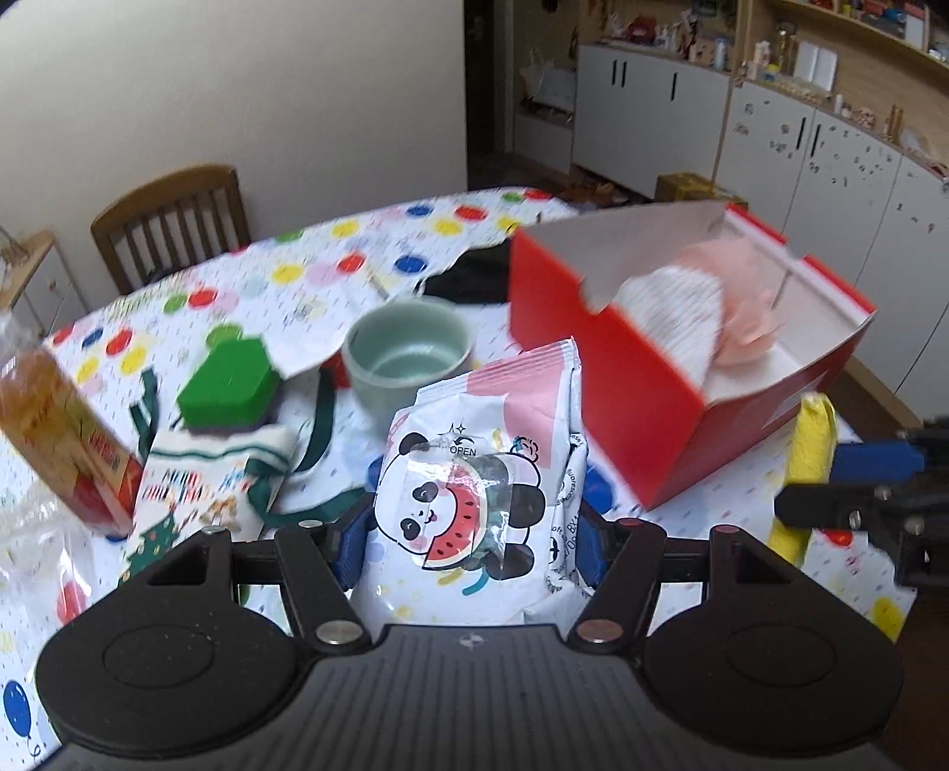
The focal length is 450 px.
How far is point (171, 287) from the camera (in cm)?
47.7
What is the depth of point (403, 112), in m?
1.073
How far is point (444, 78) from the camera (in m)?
1.056
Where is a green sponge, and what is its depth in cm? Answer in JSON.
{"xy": [229, 392], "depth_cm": 28.2}
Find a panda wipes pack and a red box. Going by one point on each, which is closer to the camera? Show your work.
Panda wipes pack: pixel (473, 542), depth ≈ 11.5 cm
Red box: pixel (664, 432), depth ≈ 22.9 cm
Depths: 11.5 < 22.9
Closer to the camera: panda wipes pack
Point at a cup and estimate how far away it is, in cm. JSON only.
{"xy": [413, 344], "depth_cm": 32.5}
